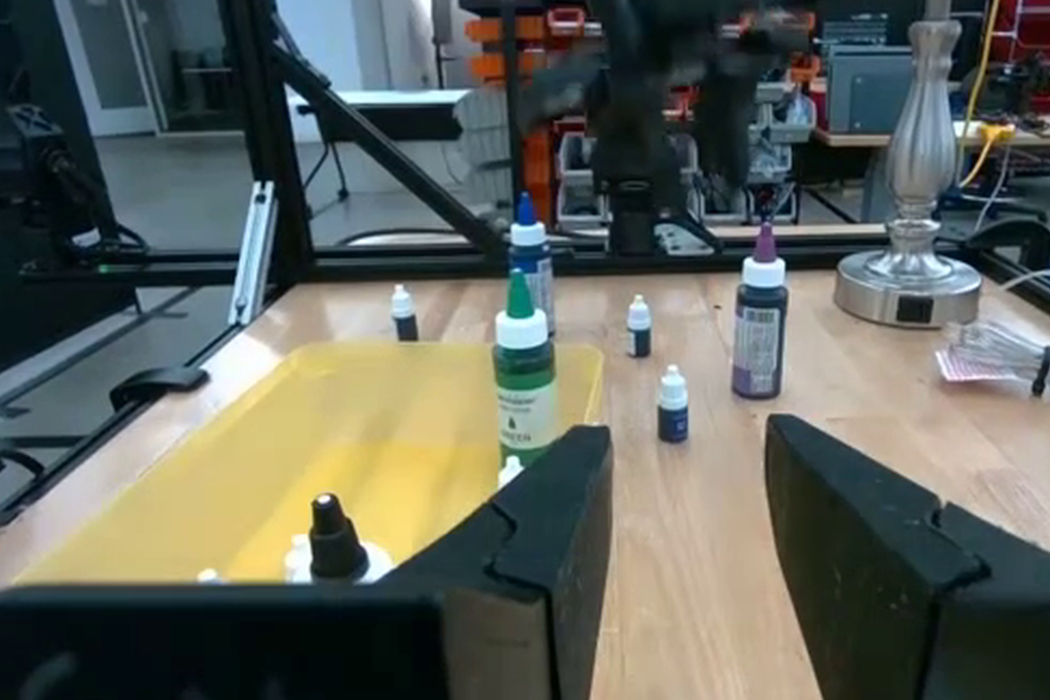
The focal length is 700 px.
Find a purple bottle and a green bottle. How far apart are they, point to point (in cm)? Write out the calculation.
Purple bottle: at (760, 309), depth ≈ 45.9 cm
Green bottle: at (525, 360), depth ≈ 36.5 cm
Gap across the image ≈ 14.4 cm
Depth gap = 45.9 - 36.5 = 9.4 cm
Distance = sqrt(gap across the image^2 + depth gap^2) = sqrt(14.4^2 + 9.4^2) = 17.2 cm
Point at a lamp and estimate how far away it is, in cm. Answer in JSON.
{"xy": [904, 287], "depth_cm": 59.2}
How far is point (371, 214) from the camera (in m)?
3.423
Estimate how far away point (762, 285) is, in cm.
45.5
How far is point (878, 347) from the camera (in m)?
0.560
